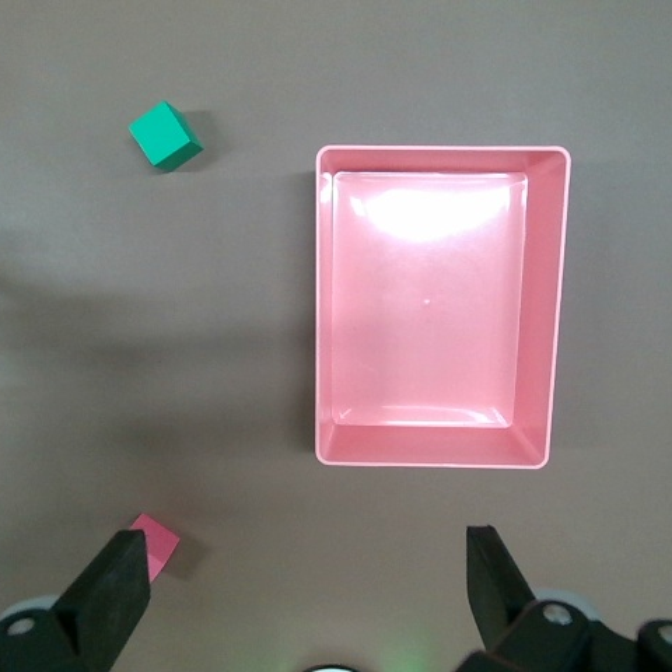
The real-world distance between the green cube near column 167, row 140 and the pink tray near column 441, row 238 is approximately 32 cm.
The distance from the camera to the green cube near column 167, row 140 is 57 cm.
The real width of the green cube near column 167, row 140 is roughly 5 cm.
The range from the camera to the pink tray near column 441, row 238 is 62 cm.
